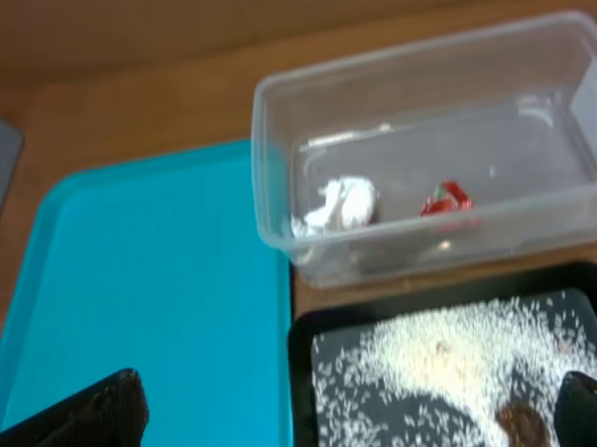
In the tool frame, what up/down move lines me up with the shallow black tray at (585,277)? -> 4.3 inches down
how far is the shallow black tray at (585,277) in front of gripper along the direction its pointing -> 9.5 inches
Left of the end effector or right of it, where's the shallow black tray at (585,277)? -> Right
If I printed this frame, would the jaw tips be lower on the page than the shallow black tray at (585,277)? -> Yes
